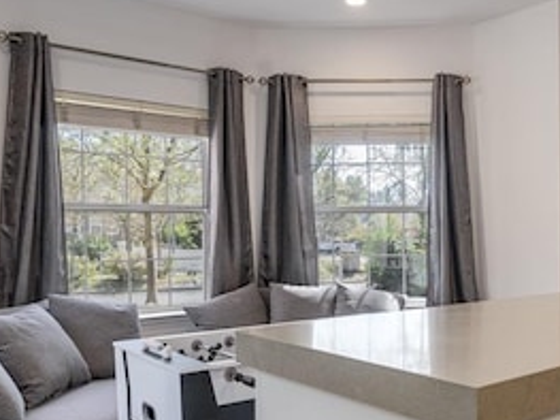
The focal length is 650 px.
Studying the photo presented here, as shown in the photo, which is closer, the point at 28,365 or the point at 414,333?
the point at 414,333

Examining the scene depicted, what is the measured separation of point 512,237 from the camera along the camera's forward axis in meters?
4.42

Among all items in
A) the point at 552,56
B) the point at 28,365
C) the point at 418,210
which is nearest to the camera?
the point at 28,365

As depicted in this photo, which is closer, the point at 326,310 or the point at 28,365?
the point at 28,365

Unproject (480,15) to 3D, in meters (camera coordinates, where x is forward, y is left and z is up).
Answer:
(4.54, -1.46, 1.41)

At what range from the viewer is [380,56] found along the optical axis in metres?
4.91

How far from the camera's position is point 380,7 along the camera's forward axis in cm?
448

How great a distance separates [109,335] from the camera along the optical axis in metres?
3.86

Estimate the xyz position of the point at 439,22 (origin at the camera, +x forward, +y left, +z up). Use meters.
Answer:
(4.76, -1.21, 1.41)

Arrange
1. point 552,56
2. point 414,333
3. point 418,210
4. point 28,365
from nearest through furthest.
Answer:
point 414,333 → point 28,365 → point 552,56 → point 418,210

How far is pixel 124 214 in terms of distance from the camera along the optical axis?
4614mm

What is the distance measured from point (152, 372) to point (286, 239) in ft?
8.74

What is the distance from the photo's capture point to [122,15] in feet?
15.0

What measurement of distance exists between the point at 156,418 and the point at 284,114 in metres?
3.01

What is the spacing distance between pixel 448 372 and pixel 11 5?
394cm

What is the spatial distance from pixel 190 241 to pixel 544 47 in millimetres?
2807

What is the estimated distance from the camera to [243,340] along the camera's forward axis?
1378 millimetres

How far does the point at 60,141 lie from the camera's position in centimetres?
443

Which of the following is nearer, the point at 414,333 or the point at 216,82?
the point at 414,333

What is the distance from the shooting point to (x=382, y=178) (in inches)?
196

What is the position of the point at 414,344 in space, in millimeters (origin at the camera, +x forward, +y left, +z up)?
(1204, -259, -257)

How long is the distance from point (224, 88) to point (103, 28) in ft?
2.68

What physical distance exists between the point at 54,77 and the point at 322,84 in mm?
1779
